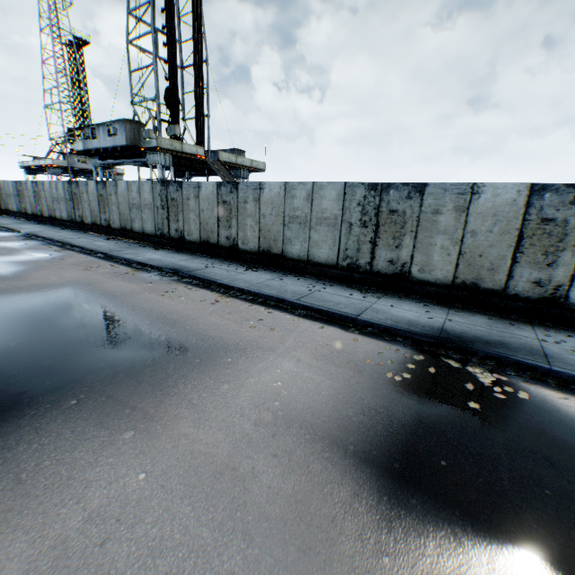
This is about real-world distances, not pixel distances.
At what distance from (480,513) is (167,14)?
34.4 meters

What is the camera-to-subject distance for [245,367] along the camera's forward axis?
5.09m

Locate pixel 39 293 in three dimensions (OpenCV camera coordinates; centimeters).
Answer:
(-704, 17, 818)

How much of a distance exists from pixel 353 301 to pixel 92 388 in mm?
6428

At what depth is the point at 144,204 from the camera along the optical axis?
16.1 m

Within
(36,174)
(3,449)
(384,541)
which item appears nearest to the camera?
(384,541)

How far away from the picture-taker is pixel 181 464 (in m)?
3.15

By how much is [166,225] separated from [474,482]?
625 inches

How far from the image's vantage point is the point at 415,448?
11.6 ft

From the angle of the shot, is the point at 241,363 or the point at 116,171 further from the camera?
the point at 116,171

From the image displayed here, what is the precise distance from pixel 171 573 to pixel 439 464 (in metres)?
2.90

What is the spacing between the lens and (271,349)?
573 cm

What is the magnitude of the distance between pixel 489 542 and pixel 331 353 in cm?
343

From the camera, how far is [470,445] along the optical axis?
3.64 m

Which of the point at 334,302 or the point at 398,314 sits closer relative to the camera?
the point at 398,314

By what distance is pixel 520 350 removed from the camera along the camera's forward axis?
585 centimetres

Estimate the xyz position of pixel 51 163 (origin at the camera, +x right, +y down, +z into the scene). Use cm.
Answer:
(-3345, -1752, 4078)

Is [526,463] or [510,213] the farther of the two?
[510,213]

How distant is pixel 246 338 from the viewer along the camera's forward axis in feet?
20.2

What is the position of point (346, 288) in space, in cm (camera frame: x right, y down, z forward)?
(197, 5, 964)

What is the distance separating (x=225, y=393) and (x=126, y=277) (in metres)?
7.92

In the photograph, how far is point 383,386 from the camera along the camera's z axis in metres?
4.74

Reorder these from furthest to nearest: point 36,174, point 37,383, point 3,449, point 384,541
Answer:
point 36,174
point 37,383
point 3,449
point 384,541
